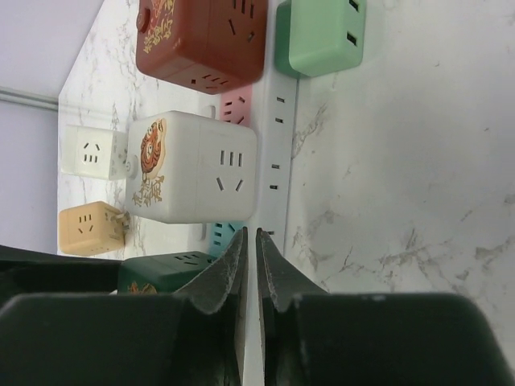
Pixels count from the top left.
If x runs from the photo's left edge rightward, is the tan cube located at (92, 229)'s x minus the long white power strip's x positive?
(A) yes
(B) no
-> B
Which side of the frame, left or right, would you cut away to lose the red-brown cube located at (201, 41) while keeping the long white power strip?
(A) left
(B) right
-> A
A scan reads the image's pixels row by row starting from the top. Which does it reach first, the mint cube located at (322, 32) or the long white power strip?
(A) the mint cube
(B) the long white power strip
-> A
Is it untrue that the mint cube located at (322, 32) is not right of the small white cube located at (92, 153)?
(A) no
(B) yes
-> B
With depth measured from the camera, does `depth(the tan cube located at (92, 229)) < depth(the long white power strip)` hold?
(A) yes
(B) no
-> B
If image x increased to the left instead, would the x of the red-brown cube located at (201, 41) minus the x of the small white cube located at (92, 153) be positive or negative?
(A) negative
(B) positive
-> A
